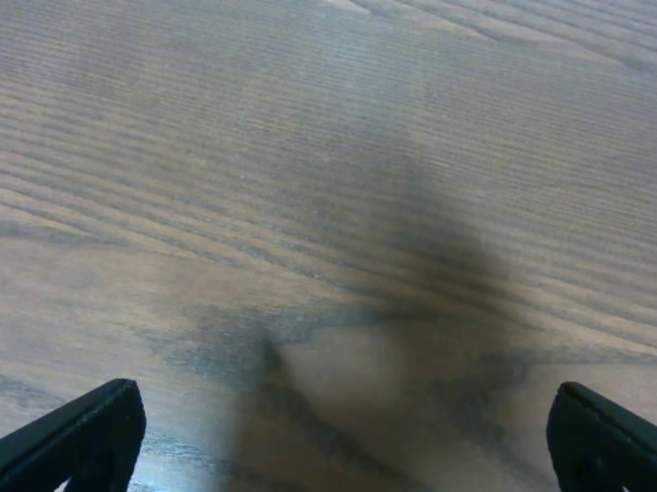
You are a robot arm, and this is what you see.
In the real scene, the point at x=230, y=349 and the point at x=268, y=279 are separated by 33 millimetres, point to point.
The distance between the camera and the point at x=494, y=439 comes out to 171 millimetres.
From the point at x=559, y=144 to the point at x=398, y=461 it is 182 millimetres.
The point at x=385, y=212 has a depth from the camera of 211 millimetres.
